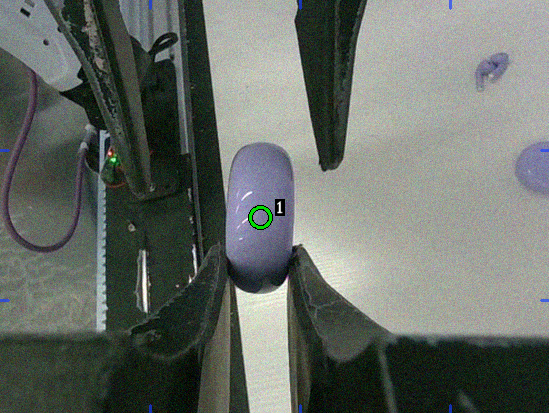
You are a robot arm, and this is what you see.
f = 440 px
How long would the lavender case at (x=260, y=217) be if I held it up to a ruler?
4.5 centimetres
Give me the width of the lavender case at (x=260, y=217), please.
1.9 centimetres
